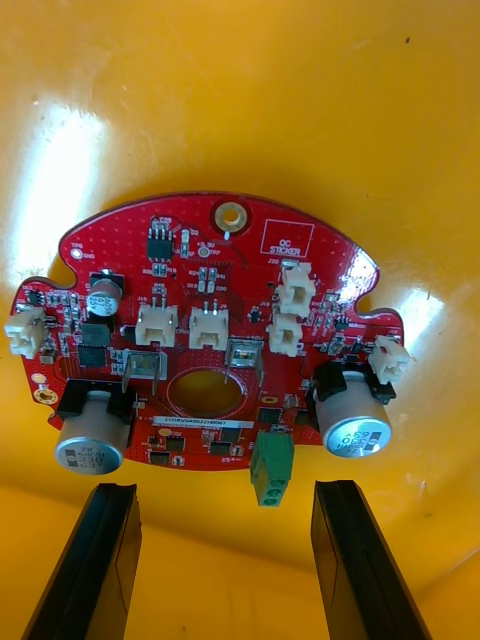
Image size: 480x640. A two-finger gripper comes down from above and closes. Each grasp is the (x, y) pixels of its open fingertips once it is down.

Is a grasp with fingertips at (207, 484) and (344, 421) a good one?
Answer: No

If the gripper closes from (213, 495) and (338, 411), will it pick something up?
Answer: No

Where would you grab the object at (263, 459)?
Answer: [[217, 449], [317, 464]]

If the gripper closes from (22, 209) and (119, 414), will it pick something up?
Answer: No

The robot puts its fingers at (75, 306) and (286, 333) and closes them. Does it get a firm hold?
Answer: No

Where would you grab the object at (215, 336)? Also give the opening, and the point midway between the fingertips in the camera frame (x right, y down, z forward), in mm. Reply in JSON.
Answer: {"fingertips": [[180, 367], [187, 267]], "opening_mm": 28, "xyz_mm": [-10, 3, 86]}

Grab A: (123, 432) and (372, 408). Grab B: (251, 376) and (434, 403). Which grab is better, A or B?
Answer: B

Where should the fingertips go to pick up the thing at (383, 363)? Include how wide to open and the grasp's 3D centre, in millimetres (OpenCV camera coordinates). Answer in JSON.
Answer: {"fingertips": [[271, 383], [431, 388]], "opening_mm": 41, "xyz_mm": [30, 19, 97]}

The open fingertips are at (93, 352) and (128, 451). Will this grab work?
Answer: Yes

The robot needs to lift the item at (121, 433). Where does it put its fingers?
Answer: [[13, 384], [176, 422]]

